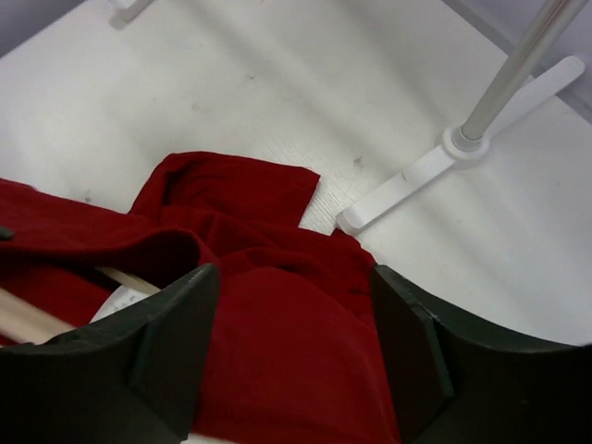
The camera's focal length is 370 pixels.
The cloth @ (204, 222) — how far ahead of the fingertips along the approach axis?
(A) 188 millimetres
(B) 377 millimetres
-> A
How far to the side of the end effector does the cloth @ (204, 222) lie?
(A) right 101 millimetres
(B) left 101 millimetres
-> B
